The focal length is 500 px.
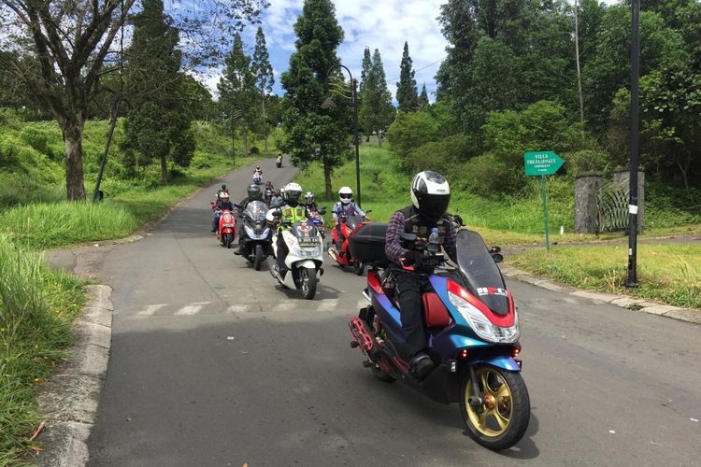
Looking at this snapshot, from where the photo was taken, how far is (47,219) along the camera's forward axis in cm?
1474

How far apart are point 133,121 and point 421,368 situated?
3608 cm

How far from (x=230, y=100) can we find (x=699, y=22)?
4830cm

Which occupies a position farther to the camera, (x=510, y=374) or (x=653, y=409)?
(x=653, y=409)

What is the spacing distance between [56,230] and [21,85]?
7.07 metres

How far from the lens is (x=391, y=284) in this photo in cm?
421

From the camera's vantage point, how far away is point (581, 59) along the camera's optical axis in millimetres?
33625

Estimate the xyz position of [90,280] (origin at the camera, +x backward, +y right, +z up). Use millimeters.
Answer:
(-8695, -4561, -827)

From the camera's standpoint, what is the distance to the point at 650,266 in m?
8.93

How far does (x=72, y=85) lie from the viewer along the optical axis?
19000 millimetres

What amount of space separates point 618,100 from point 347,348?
2357cm

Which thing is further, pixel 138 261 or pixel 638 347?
pixel 138 261

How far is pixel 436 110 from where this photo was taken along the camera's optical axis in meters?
43.7

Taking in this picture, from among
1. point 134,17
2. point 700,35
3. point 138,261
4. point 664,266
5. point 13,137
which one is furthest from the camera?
point 13,137

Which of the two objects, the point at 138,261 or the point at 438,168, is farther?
the point at 438,168

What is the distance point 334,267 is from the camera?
11188mm

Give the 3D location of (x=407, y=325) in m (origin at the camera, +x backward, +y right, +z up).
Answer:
(-3.69, 0.43, -0.68)

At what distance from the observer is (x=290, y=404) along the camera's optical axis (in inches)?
158

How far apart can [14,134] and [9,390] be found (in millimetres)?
39473

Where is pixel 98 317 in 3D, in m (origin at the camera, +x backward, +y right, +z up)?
(-6.33, -3.21, -1.07)

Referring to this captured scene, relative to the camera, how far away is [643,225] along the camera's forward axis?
1797 cm

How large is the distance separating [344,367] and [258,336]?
4.56 ft

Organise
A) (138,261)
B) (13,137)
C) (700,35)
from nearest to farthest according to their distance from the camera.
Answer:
(138,261)
(700,35)
(13,137)
